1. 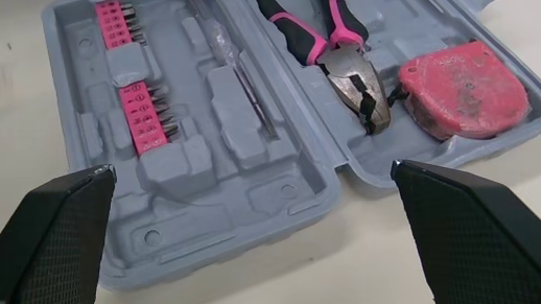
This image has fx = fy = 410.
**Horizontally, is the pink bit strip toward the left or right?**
left

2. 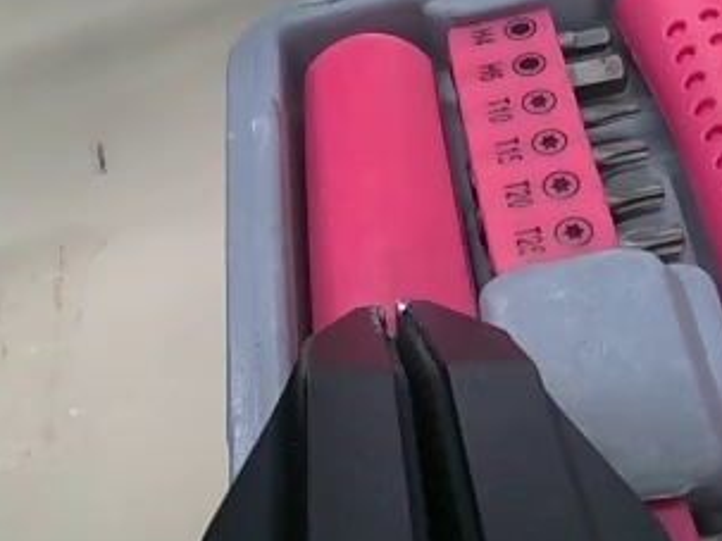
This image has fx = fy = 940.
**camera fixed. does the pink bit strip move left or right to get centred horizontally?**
left

